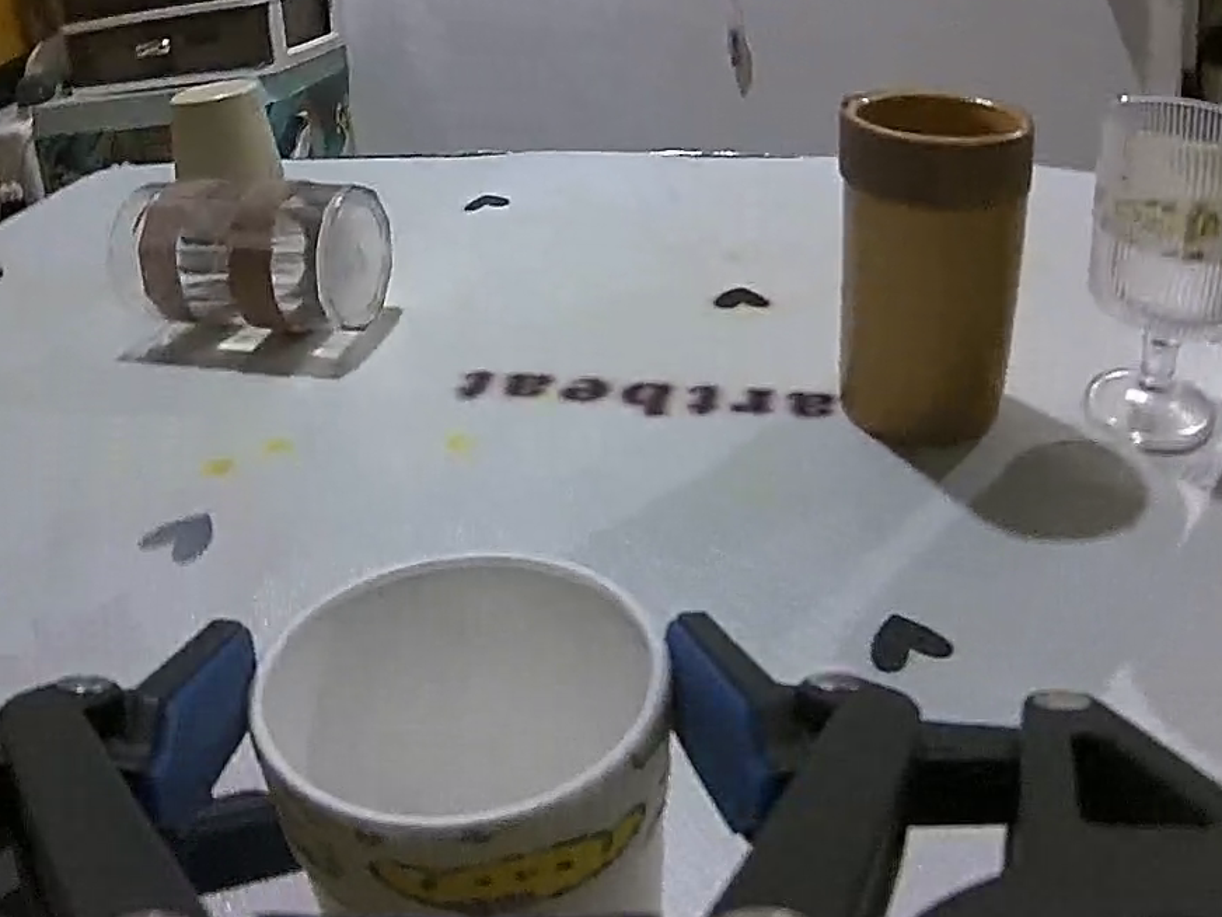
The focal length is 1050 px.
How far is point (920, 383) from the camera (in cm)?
35.8
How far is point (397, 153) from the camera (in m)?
1.450
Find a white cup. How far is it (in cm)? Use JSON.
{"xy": [463, 727], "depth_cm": 14.0}
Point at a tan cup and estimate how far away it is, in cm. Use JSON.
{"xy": [938, 168], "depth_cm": 31.5}
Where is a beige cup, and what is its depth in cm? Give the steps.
Location: (222, 138)
Opposite edges: (173, 142), (270, 127)
Size in the image = sqrt((270 - 173)^2 + (142 - 127)^2) = 98 px
Real size: about 6.0 cm
Distance = focal length * real size / size in the image = 1050 * 6.0 / 98 = 64.3 cm
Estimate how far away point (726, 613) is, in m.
0.302
